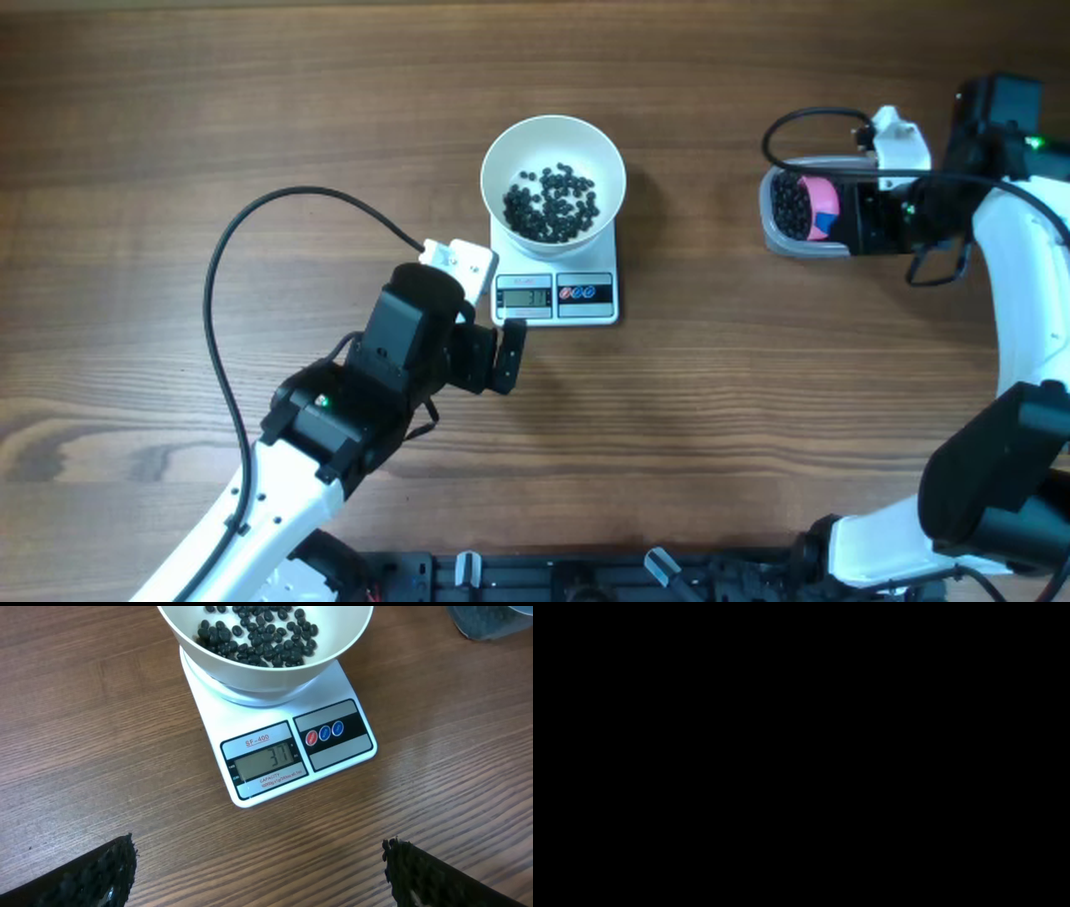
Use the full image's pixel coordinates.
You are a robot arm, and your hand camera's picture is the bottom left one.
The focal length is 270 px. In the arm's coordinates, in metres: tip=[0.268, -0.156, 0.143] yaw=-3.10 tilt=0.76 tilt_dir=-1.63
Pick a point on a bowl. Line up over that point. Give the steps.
Bowl: at (258, 683)
Spot straight below the gripper: (249, 846)
Gap right in the image: about 0.001 m
Gap up in the image: about 0.112 m
Image right, in the arm's axes = (cos(yaw), sin(yaw)) = (cos(-3.10), sin(-3.10)) = (-0.999, -0.042)
Image up, in the arm's axes = (-sin(yaw), cos(yaw)) = (0.042, -0.999)
Move = gap right * image right + gap up * image up = 0.001 * (-0.999, -0.042) + 0.112 * (0.042, -0.999) = (0.004, -0.112) m
New position = tip + move = (0.268, -0.156) + (0.004, -0.112) = (0.272, -0.268) m
Distance to move = sqrt(0.004^2 + (-0.112)^2) = 0.112 m
Lined up to begin with (within 0.02 m)? 0.112 >= 0.02, so no
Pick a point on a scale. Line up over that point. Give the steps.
Scale: at (275, 713)
Spot straight below the gripper: (249, 846)
Gap right in the image: about 0.019 m
Gap up in the image: about 0.119 m
Image right, in the arm's axes = (cos(yaw), sin(yaw)) = (cos(-3.10), sin(-3.10)) = (-0.999, -0.042)
Image up, in the arm's axes = (-sin(yaw), cos(yaw)) = (0.042, -0.999)
Move = gap right * image right + gap up * image up = 0.019 * (-0.999, -0.042) + 0.119 * (0.042, -0.999) = (-0.014, -0.120) m
New position = tip + move = (0.268, -0.156) + (-0.014, -0.120) = (0.254, -0.276) m
Distance to move = sqrt((-0.014)^2 + (-0.120)^2) = 0.121 m
Lined up to begin with (within 0.02 m)? 0.121 >= 0.02, so no
